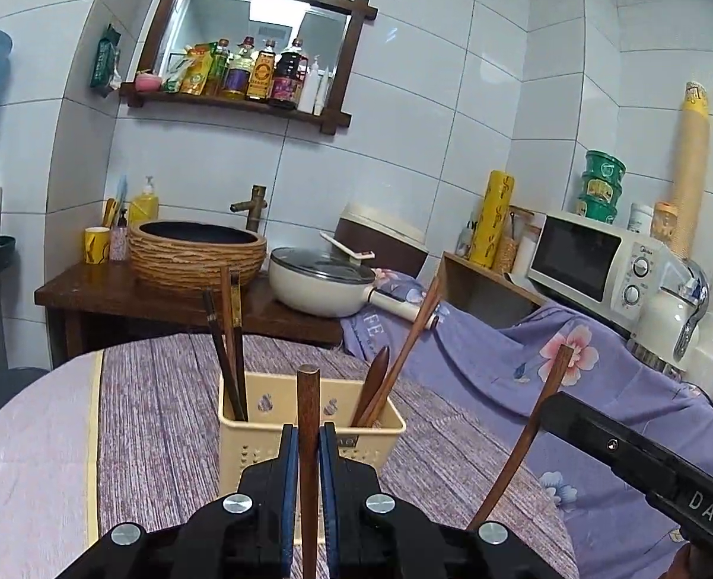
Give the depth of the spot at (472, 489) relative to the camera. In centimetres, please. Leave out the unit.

42.3

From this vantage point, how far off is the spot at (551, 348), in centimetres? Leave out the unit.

81.2

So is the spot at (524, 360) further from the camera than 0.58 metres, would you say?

yes

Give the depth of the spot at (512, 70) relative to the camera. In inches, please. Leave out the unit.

50.7

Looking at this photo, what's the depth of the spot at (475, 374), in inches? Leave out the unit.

32.8

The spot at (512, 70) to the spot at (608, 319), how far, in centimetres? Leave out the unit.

114.3

